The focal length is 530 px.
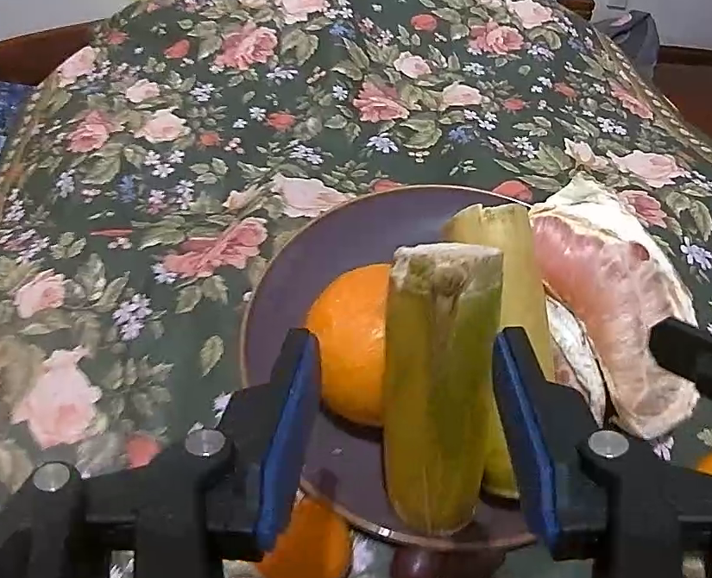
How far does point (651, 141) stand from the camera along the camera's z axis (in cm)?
38.2

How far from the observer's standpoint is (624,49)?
4.060 ft

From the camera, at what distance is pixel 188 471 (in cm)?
7.8

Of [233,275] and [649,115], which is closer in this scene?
[233,275]

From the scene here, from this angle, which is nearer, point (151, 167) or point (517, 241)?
point (517, 241)

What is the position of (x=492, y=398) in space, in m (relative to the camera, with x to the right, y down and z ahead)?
(0.041, 0.034, 0.156)

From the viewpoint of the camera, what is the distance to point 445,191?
294 millimetres

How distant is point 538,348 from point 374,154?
0.772 feet

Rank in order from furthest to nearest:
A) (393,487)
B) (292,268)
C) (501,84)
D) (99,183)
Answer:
(501,84) > (99,183) > (292,268) > (393,487)

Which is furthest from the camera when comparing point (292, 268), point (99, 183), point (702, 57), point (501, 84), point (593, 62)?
point (702, 57)

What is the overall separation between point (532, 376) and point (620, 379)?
12.5 cm

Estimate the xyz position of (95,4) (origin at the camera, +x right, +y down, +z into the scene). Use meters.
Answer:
(-0.738, -0.735, 1.172)

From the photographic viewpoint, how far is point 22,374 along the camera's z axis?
21.5 cm

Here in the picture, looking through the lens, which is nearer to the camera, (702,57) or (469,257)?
(469,257)

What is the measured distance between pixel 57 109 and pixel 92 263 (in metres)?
0.283

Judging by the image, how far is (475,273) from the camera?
5.16 inches

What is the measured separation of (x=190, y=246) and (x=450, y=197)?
15.3 centimetres

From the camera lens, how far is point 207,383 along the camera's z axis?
0.231m

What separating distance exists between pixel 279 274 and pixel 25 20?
57.32 inches

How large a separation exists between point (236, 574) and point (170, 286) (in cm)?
14.9

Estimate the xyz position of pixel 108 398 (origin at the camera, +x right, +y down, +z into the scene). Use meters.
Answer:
(-0.112, 0.052, 0.219)

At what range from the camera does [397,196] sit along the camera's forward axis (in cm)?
29.0

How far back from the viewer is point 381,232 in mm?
281
